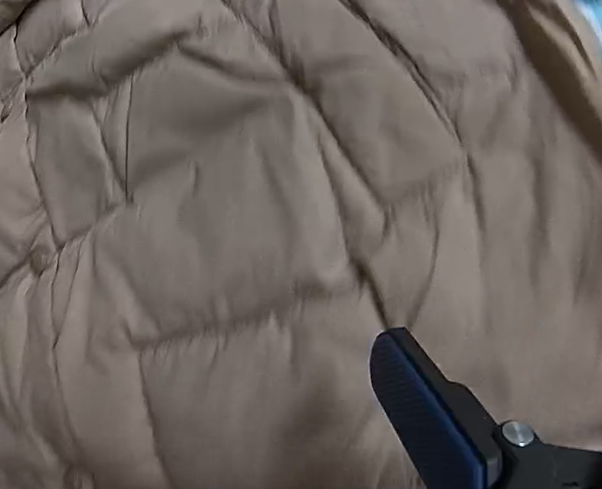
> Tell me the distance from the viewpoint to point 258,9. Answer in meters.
about 0.183 meters
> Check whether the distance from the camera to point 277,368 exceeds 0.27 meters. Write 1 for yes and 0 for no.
0
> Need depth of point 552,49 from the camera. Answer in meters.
about 0.151 meters
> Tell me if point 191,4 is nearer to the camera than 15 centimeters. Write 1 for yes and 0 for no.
0
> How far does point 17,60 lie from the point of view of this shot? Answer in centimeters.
about 24.5 centimeters
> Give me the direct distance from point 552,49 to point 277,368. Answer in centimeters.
about 15.8 centimeters
